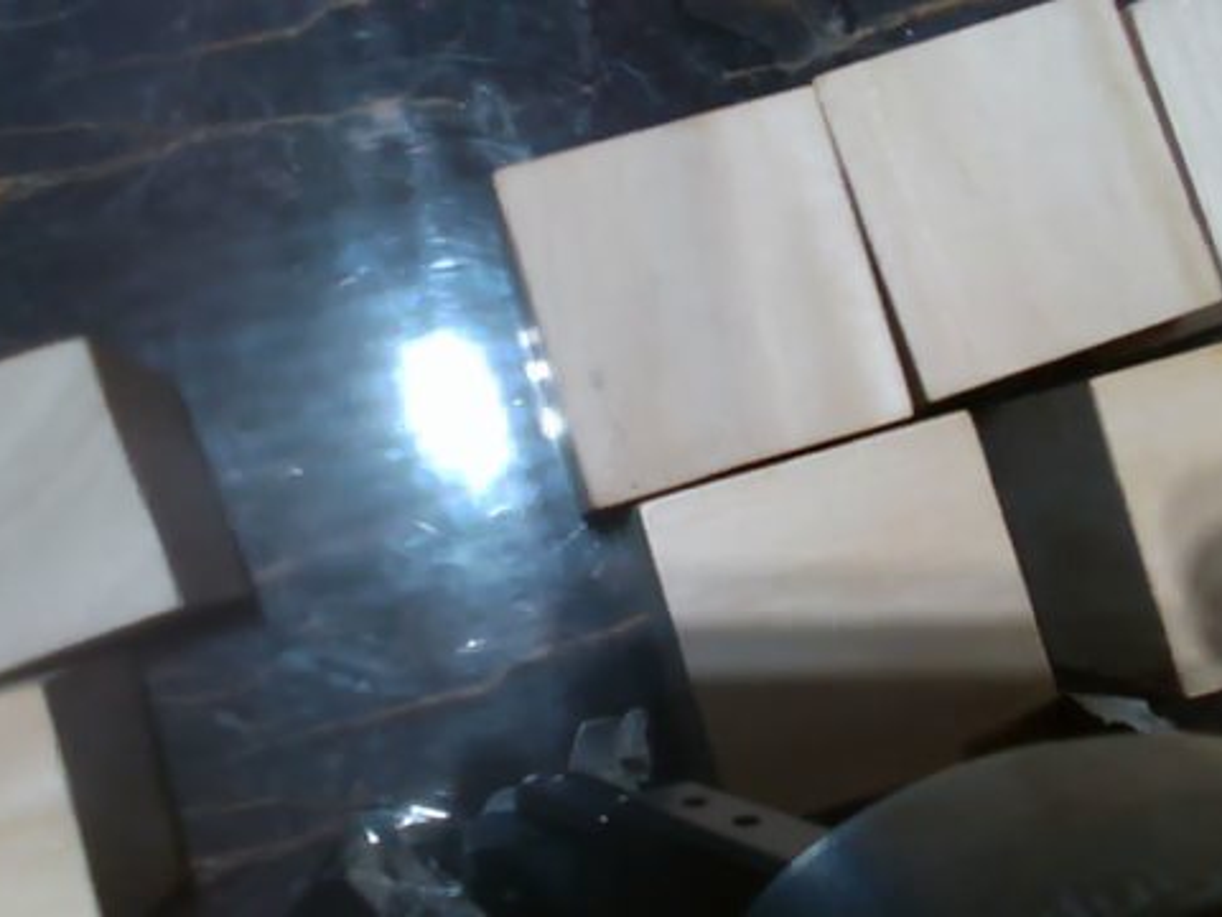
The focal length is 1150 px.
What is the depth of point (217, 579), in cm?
21.9
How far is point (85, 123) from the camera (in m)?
0.245
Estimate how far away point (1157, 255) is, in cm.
20.5
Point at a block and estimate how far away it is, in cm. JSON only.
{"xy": [706, 301], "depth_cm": 19.7}
